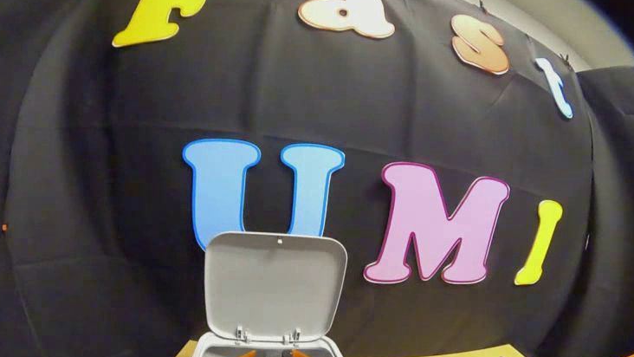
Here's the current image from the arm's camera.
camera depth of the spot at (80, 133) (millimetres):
476
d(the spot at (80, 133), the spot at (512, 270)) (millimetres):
1225
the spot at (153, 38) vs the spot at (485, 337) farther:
spot at (485, 337)
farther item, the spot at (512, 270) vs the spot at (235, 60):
spot at (512, 270)
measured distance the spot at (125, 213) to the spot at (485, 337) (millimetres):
1139
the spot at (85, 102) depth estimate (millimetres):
477
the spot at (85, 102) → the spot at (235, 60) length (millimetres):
382
